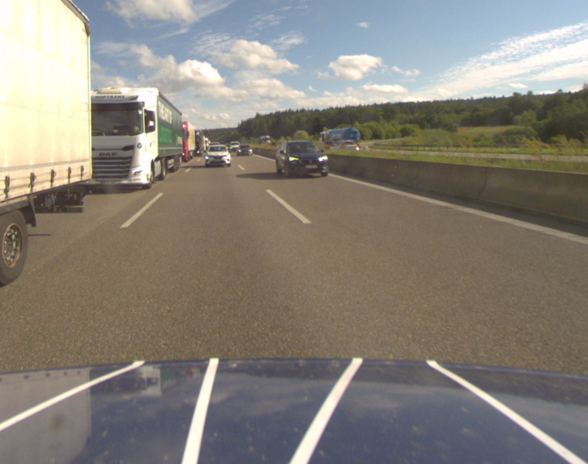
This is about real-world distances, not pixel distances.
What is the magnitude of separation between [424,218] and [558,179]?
2641 millimetres

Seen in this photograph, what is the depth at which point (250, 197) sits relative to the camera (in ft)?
43.1

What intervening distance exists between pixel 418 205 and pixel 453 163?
4.30m

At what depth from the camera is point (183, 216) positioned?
9.80 metres

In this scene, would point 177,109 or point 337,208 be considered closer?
point 337,208

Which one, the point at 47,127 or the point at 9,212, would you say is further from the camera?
the point at 47,127

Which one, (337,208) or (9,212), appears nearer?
(9,212)

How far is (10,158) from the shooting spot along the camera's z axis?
4.27m

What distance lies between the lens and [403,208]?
11003 mm

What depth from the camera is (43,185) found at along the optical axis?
521 centimetres

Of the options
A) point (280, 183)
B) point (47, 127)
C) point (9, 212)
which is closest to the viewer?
point (9, 212)

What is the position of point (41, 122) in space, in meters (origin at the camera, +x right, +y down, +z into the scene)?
(-3.35, -1.39, 4.97)

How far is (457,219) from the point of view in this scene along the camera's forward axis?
31.8ft

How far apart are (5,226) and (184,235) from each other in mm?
3711

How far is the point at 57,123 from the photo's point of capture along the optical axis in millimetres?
5543

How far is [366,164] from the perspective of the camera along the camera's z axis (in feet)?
64.0

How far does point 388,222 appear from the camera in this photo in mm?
9222

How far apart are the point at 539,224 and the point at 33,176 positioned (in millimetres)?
9115

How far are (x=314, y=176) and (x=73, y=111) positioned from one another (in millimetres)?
14480

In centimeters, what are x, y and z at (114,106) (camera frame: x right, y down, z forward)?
(-611, -413, 1312)

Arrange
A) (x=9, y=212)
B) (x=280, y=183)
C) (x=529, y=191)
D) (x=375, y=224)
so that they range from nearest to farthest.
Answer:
(x=9, y=212), (x=375, y=224), (x=529, y=191), (x=280, y=183)

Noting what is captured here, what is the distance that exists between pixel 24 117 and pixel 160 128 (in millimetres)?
12719

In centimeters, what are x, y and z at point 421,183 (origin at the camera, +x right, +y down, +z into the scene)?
(392, -161, 1444)
